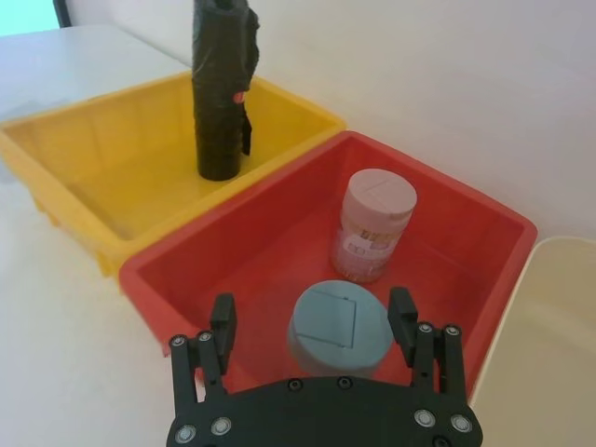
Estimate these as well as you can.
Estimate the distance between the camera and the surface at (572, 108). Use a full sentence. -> Along the camera's viewing axis, the surface at (572, 108) is 0.286 m out.
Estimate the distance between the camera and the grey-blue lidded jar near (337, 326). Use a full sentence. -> Along the camera's viewing axis, the grey-blue lidded jar near (337, 326) is 0.173 m out.
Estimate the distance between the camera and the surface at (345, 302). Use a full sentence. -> Along the camera's viewing axis, the surface at (345, 302) is 0.182 m out.
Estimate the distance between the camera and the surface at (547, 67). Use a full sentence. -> Along the camera's viewing axis, the surface at (547, 67) is 0.283 m out.
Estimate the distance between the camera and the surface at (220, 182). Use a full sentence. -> Along the camera's viewing axis, the surface at (220, 182) is 0.369 m out.
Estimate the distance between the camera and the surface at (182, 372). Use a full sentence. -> Along the camera's viewing axis, the surface at (182, 372) is 0.136 m out.
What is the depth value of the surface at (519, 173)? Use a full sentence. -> The surface at (519, 173) appears at a camera distance of 0.335 m.
